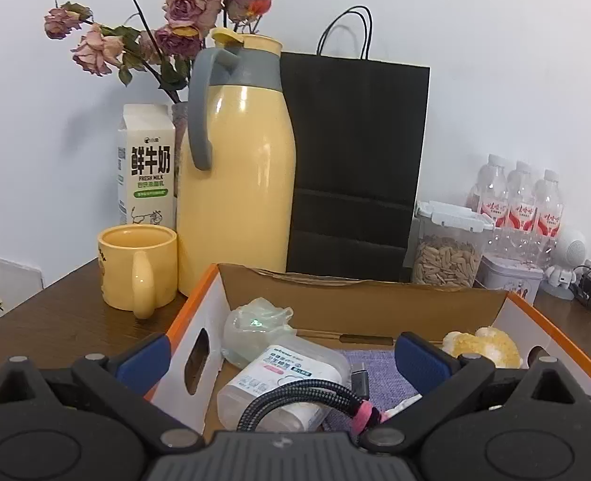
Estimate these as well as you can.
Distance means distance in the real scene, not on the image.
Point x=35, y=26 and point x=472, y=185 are 1.040 m apart.
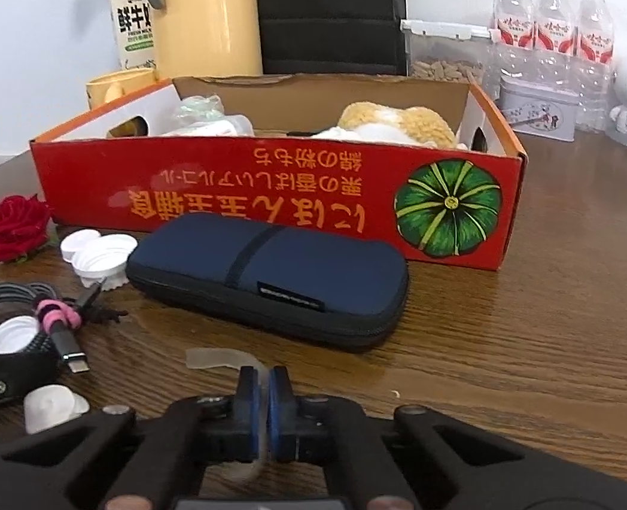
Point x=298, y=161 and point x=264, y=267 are 0.069 m apart.
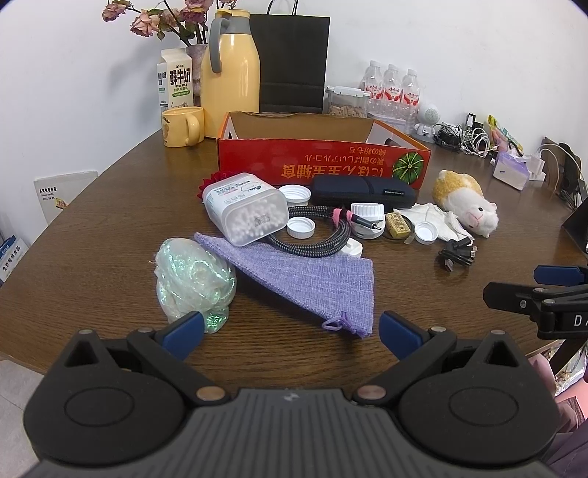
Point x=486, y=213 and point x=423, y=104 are 0.615 m apart.
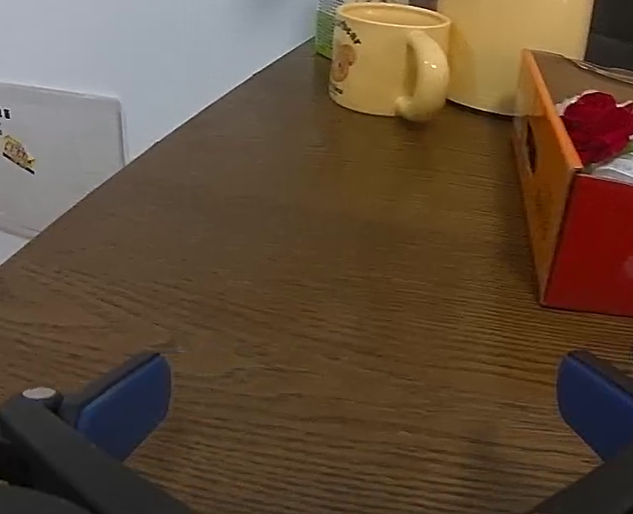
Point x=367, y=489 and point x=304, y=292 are 0.110 m apart.
